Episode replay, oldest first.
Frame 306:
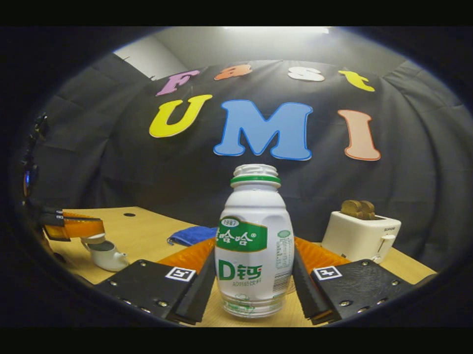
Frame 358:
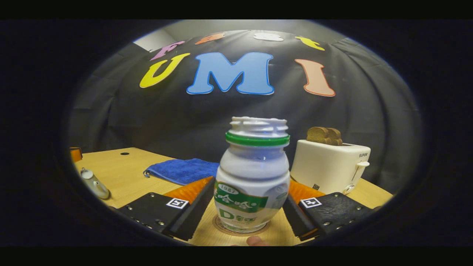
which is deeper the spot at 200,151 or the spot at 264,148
The spot at 200,151 is the more distant one.
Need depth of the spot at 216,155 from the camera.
412 mm, roughly.
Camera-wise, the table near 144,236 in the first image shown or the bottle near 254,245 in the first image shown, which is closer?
That would be the bottle.
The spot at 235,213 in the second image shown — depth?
Maybe 75 mm.
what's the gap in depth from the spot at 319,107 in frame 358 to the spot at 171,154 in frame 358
I'd say 101 mm.
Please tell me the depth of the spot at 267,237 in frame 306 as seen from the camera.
The depth is 87 mm.
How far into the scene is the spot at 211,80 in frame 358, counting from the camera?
Roughly 390 mm from the viewpoint.
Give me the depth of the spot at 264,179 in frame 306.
Depth: 106 mm.
